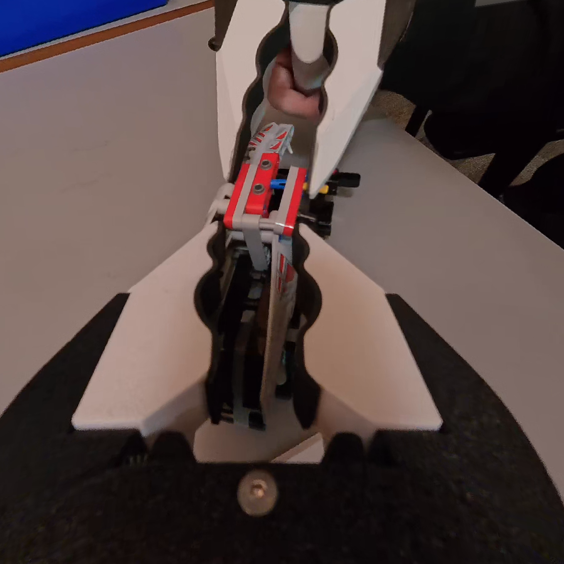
Question: Estimate the camera's range to the point at x=478, y=209. Report lengths in cm. Just the number.
Answer: 28.0

Question: How far is it from the point at x=168, y=30 over to the point at x=46, y=145? Report lengths in cm. Just the number.
Answer: 21.0

Question: quick q: the point at x=474, y=126 under 80 centimetres from the cam? True or false?
Answer: True.

Question: Let me know the depth of the point at x=168, y=30. Report lengths in cm. Just the number.
Answer: 36.3

Question: Estimate the distance from the camera to the point at x=265, y=89. Report lengths in cm. Just the number.
Answer: 18.7

Question: Tell me the distance from the camera to the point at x=46, y=145. Report lengths in cm. Just the number.
Answer: 27.1

